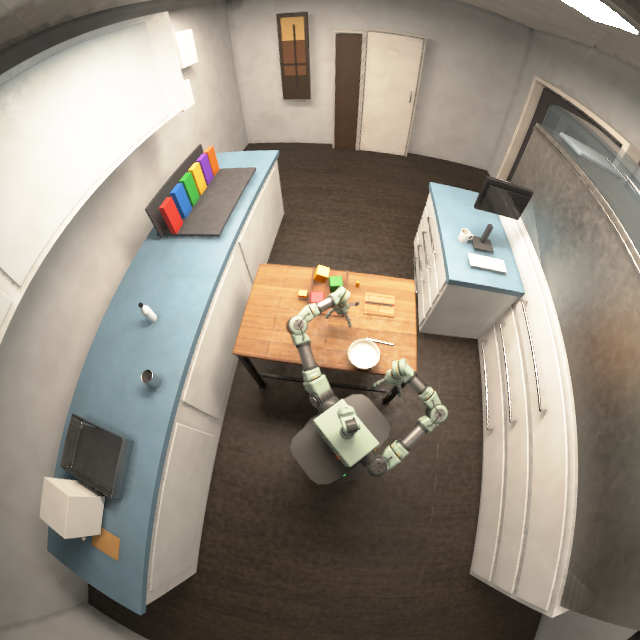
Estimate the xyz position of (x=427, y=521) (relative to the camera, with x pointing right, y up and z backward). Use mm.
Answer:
(854, -1601, -1754)

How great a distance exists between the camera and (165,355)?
152.2 cm

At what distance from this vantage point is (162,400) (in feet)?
4.555

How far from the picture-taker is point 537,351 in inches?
59.59

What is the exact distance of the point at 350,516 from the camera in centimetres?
181.5

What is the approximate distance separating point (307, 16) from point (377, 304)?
161.98 inches

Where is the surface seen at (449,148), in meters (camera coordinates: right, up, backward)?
(2.268, 3.004, -3.999)

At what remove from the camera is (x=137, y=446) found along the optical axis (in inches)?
49.23

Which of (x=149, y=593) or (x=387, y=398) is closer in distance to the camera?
(x=149, y=593)

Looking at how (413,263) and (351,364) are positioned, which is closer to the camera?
(351,364)

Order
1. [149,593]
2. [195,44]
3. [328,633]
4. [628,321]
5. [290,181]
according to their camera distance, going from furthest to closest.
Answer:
[290,181] → [195,44] → [328,633] → [149,593] → [628,321]

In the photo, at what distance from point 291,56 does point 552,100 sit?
3.570 metres

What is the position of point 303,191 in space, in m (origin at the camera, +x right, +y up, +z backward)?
(-0.227, 1.768, -3.641)

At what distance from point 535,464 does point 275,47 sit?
565.0cm

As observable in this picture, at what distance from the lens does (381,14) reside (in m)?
2.218

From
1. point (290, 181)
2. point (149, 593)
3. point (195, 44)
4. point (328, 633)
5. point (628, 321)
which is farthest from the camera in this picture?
point (290, 181)

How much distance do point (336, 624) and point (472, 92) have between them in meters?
6.584

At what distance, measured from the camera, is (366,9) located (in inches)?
85.92

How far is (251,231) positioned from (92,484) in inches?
88.16

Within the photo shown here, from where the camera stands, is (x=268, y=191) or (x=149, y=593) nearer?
(x=149, y=593)

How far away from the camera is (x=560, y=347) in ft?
4.250

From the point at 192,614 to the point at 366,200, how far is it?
4958 millimetres

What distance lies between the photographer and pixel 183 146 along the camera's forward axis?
269.9 cm
